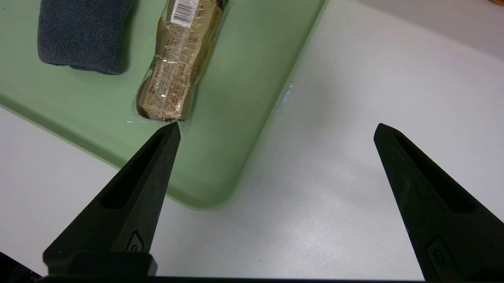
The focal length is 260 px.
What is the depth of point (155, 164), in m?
0.088
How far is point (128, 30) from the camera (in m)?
0.241
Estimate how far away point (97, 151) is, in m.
0.244
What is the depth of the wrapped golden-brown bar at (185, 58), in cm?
20.3
